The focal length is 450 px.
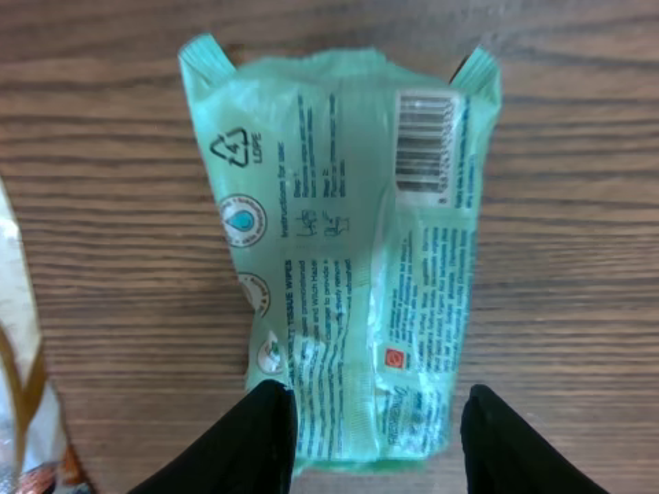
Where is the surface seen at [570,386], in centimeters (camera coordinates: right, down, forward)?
(8.4, 4.9, 14.7)

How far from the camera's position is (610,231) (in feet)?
0.429

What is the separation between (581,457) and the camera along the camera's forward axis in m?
0.155

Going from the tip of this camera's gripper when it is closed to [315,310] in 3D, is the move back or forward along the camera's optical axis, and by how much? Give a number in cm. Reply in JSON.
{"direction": "forward", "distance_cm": 2.2}

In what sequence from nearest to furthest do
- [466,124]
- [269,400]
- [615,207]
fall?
[269,400] → [466,124] → [615,207]

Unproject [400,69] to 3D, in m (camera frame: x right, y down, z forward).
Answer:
(0.018, -0.046, 0.114)

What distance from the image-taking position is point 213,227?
0.148m

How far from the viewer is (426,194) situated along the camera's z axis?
11.0 cm

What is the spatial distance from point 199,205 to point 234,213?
3.9cm

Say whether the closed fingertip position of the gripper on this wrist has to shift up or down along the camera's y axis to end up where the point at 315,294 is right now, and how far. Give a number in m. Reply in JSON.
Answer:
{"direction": "up", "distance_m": 0.022}

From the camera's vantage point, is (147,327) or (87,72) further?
(147,327)

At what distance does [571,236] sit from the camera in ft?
0.436

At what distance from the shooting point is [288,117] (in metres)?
0.106

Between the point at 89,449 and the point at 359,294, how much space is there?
0.135m

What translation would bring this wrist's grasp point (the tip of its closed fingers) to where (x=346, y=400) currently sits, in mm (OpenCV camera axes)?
(-4, 8, 27)

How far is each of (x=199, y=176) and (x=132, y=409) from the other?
9.3 centimetres

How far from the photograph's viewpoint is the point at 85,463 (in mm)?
182

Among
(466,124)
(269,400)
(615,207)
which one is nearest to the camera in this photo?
(269,400)

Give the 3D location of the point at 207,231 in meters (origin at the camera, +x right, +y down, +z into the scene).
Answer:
(-0.039, -0.005, 0.148)

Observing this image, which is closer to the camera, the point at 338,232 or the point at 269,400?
the point at 269,400

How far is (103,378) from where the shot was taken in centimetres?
17.0

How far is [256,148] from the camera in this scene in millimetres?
107

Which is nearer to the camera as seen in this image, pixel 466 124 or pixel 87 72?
pixel 466 124

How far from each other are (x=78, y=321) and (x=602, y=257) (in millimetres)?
177

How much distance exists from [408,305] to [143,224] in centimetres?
9.0

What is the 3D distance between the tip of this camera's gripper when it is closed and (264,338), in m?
0.038

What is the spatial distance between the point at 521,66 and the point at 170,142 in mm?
106
